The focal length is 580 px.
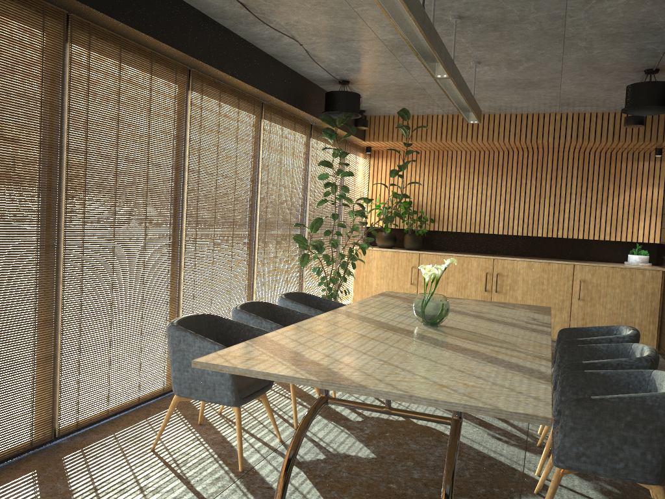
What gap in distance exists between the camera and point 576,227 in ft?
31.3

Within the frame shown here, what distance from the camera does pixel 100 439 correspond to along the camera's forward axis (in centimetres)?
429

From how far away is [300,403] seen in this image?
5.39 m

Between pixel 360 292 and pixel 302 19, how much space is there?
591 centimetres

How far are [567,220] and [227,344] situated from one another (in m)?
7.05

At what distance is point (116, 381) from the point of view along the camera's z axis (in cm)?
474

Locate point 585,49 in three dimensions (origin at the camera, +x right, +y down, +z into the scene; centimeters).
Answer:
(244, -193, 556)

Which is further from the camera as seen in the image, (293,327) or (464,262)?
(464,262)

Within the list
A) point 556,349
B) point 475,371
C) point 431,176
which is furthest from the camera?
point 431,176

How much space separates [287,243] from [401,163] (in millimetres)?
3776

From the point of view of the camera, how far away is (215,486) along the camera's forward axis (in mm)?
3650

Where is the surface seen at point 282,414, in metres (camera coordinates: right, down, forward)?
(-0.43, 1.45, 5.04)

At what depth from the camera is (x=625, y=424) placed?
304 cm

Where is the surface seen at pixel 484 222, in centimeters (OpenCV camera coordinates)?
(266, -47, 1009)

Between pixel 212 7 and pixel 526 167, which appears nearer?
pixel 212 7

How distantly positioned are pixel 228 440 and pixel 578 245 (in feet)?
24.4

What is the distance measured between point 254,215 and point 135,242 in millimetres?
2068

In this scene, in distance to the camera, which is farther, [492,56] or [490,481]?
[492,56]

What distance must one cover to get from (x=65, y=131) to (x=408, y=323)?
9.59 feet

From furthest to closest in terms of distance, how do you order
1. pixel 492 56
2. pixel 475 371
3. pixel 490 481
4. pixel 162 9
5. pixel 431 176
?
1. pixel 431 176
2. pixel 492 56
3. pixel 162 9
4. pixel 490 481
5. pixel 475 371

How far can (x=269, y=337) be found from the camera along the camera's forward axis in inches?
149

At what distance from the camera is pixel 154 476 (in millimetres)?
3738

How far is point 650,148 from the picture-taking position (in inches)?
344
